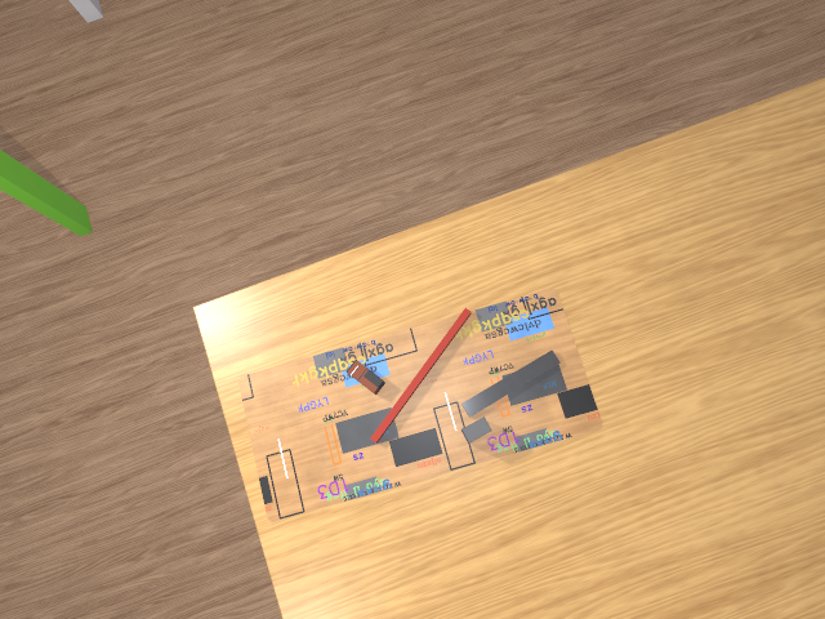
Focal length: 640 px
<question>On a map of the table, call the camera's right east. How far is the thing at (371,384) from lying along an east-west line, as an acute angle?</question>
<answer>37°.</answer>
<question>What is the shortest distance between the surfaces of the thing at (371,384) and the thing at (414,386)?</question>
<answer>3.7 cm.</answer>
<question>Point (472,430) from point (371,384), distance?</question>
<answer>18.5 cm.</answer>
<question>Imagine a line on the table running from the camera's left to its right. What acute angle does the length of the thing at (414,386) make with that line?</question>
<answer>54°.</answer>
